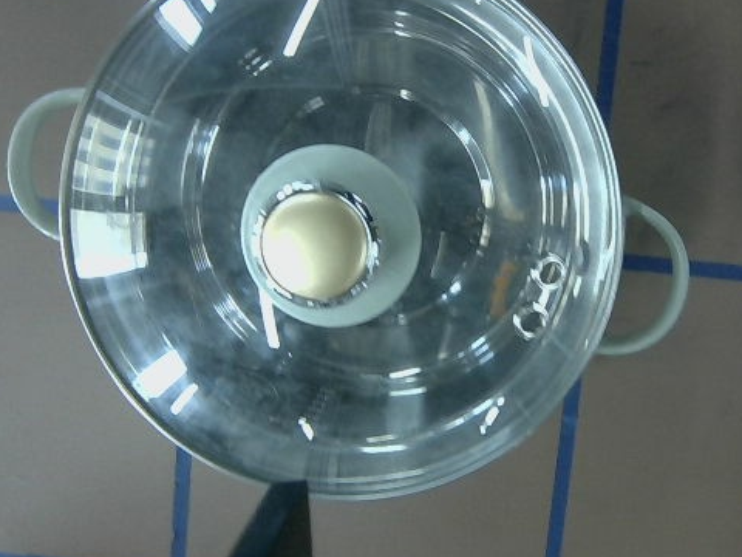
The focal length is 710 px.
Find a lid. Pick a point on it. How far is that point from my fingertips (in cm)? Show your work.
Where the fingertips would meet: pixel (523, 491), depth: about 16.0 cm
Lid: pixel (343, 231), depth: about 24.5 cm
Ahead = object depth - fingertip depth = 24.5 - 16.0 = 8.5 cm
Right of the fingertips: about -5.6 cm
Down from the fingertips: about -5.7 cm
Straight-line distance = sqrt(ahead^2 + right^2 + down^2) = sqrt(8.5^2 + (-5.6)^2 + (-5.7)^2) = 11.7 cm
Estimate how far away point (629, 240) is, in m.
0.437
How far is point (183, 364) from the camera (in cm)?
33.4
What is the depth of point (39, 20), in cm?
43.1
